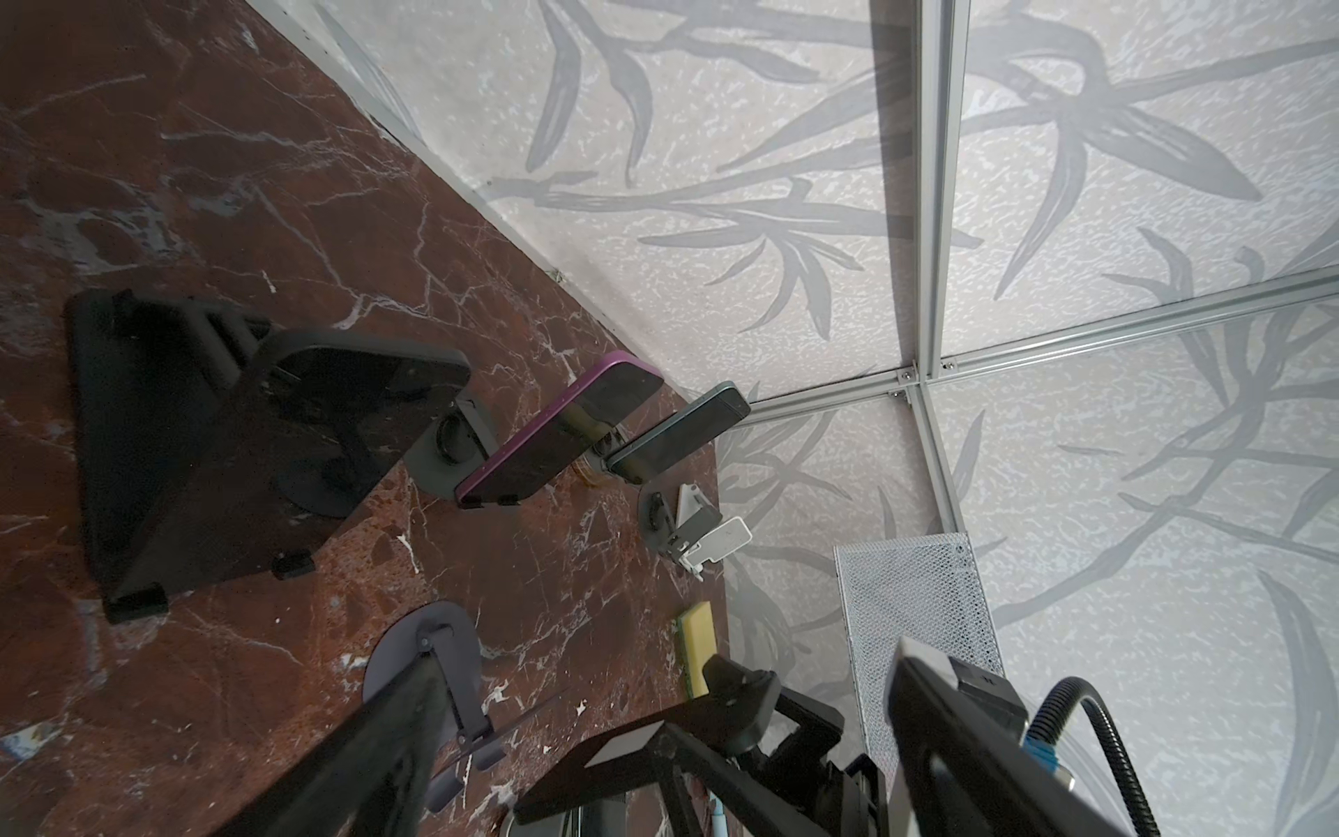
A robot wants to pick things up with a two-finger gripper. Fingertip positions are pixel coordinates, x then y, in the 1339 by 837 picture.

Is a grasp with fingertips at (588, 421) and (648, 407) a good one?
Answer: No

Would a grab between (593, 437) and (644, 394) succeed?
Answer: No

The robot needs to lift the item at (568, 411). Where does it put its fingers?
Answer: [[596, 345], [613, 456]]

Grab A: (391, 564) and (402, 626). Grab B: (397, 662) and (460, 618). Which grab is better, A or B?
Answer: B

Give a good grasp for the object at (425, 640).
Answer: [[425, 682], [437, 609]]

